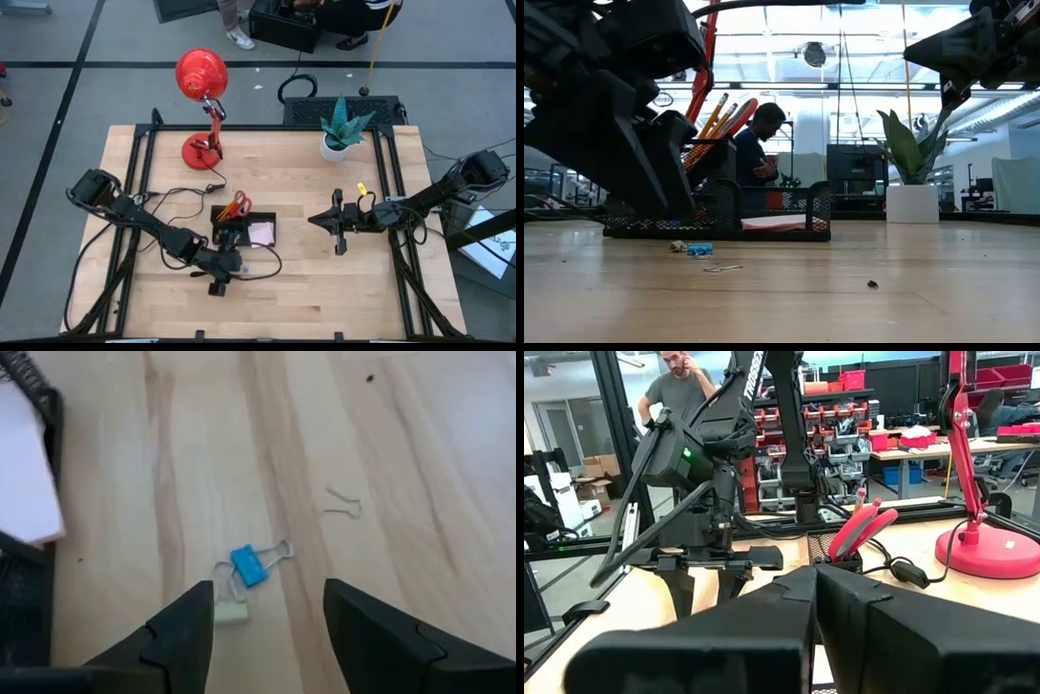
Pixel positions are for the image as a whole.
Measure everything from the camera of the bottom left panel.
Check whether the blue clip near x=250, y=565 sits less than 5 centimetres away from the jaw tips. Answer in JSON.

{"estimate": true}

